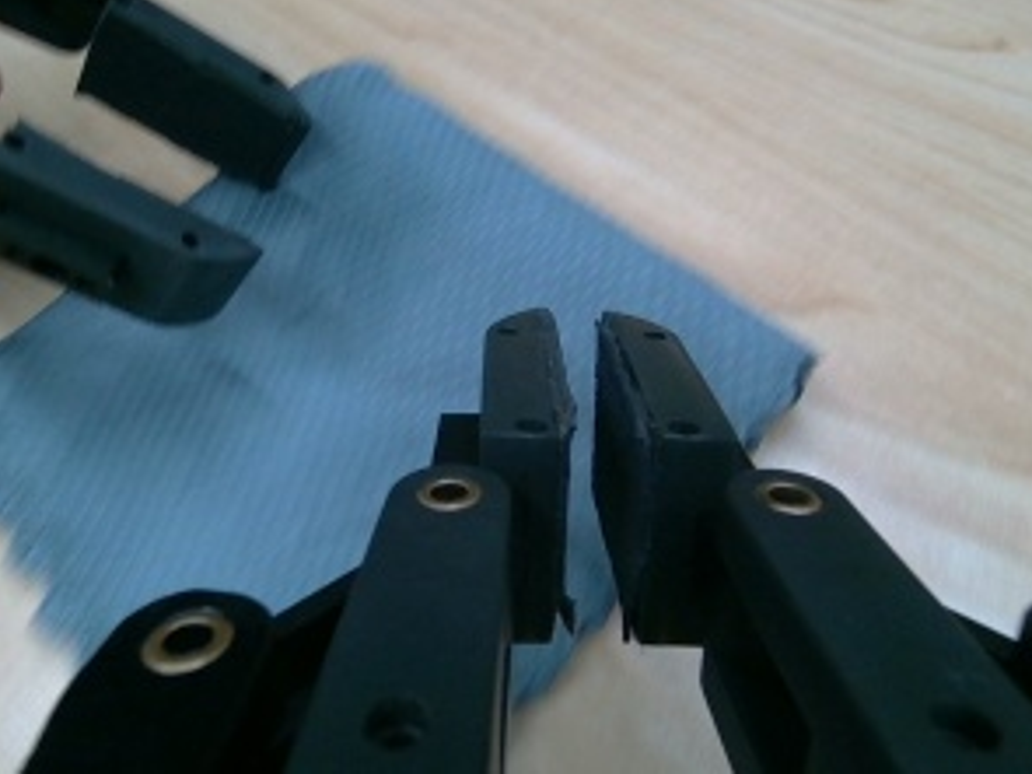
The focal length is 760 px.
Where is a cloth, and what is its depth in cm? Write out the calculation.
Location: (187, 453)
Edges: (84, 653), (610, 225)
Apparent span = √((610 - 84)² + (653 - 225)²) = 678 px
Physical span ≈ 12.3 cm
Depth = focal length · physical span / apparent span = 760 · 12.3 / 678 = 13.8 cm
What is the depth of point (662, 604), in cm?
7.6
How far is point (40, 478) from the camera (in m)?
0.140
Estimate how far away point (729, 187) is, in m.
0.170
